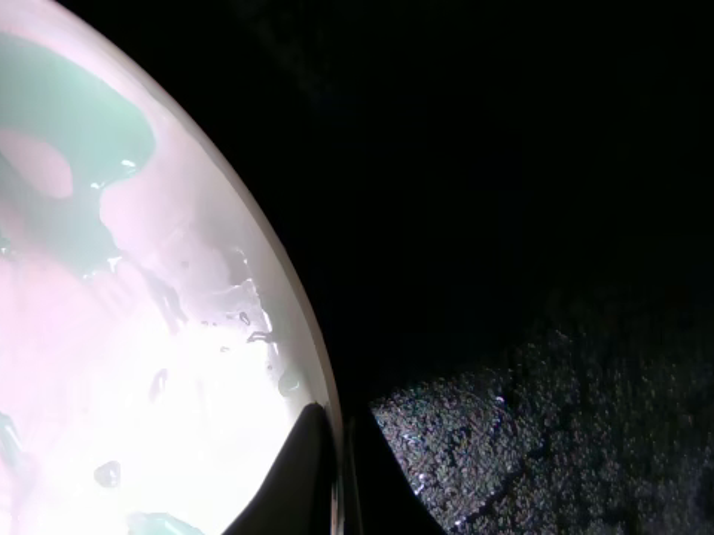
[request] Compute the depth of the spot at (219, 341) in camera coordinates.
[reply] Depth: 9.8 centimetres.
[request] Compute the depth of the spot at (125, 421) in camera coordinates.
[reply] Depth: 10.7 centimetres.
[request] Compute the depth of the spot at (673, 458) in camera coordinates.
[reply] Depth: 9.7 centimetres.
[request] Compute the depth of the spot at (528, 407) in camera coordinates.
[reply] Depth: 9.7 centimetres.
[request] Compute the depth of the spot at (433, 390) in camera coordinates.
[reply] Depth: 9.9 centimetres.
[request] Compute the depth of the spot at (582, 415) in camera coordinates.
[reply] Depth: 9.7 centimetres.
